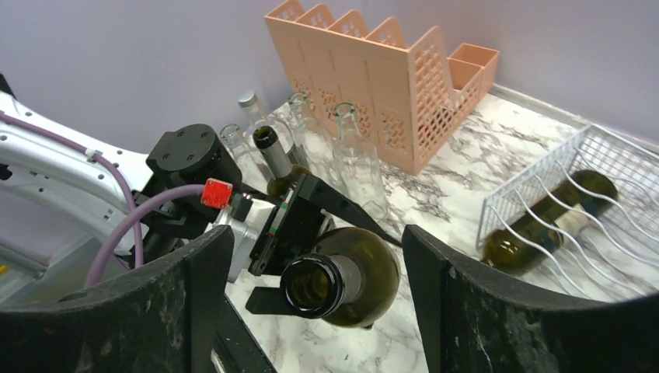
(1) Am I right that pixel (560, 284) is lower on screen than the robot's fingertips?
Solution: Yes
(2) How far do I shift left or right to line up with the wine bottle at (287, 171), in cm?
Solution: Left by 5.2 cm
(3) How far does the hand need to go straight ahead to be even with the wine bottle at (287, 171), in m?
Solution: Approximately 0.220 m
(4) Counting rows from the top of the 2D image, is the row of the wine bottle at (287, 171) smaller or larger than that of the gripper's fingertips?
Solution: Smaller
